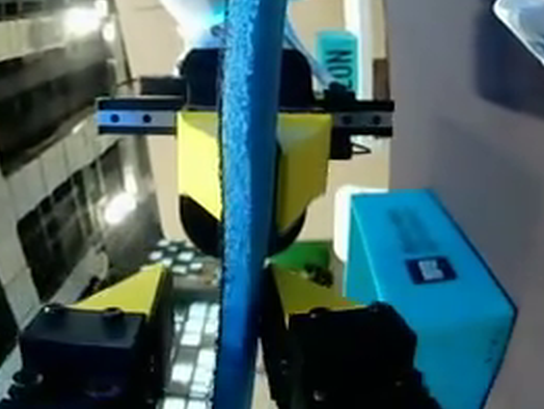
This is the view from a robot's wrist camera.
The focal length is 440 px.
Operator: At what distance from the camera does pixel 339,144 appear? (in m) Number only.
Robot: 0.192
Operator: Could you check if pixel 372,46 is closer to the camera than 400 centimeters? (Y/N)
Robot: Y.
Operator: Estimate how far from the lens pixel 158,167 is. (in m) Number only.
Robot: 2.635
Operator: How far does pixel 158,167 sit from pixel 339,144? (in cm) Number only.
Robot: 255.6
